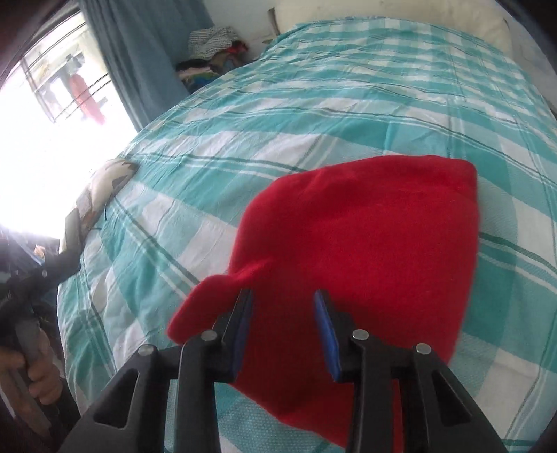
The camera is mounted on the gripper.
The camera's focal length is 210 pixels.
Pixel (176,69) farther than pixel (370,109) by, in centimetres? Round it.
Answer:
Approx. 99 cm.
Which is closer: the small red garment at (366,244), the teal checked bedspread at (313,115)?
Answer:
The small red garment.
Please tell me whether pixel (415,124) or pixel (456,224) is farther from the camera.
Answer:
Pixel (415,124).
